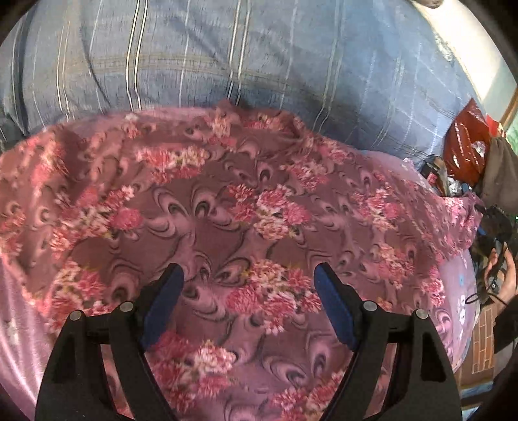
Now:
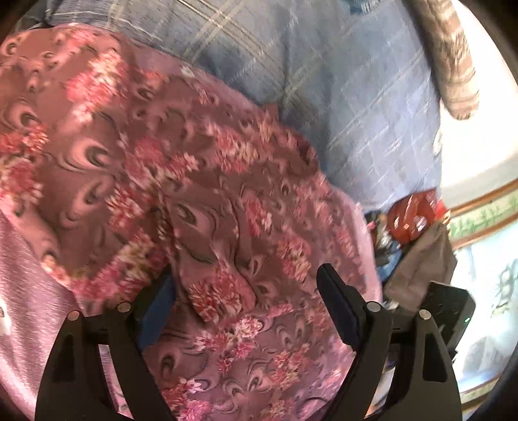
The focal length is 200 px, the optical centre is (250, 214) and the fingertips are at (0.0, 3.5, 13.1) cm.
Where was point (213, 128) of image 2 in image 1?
[143, 153]
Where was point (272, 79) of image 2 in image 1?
[211, 76]
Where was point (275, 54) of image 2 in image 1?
[197, 54]
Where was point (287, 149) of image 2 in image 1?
[259, 132]
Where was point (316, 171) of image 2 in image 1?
[315, 140]
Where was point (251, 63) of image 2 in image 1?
[183, 76]
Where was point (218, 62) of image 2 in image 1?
[157, 94]
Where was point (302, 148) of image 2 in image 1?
[286, 123]
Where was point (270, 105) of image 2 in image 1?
[222, 100]
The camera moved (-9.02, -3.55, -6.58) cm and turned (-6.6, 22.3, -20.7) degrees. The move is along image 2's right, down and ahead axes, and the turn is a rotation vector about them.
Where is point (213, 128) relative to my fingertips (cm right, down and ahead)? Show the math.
In image 1: (143, 153)
Lens distortion: too large to triangulate
Depth ≈ 18.2 cm
Right of the camera ≈ -3.7 cm
Down from the camera ≈ -8.5 cm
Offset = (right, down, depth) − fingertips = (-3.7, -8.5, 18.2) − (0.0, 3.5, 13.1) = (-3.7, -12.0, 5.1) cm
Between the fingers? no
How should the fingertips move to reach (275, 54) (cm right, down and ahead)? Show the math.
In image 1: (197, 54)
Lens distortion: too large to triangulate
Depth ≈ 19.4 cm
Right of the camera ≈ 3.1 cm
Down from the camera ≈ -20.5 cm
Offset = (right, down, depth) − fingertips = (3.1, -20.5, 19.4) − (0.0, 3.5, 13.1) = (3.1, -24.0, 6.3) cm
Between the fingers? no
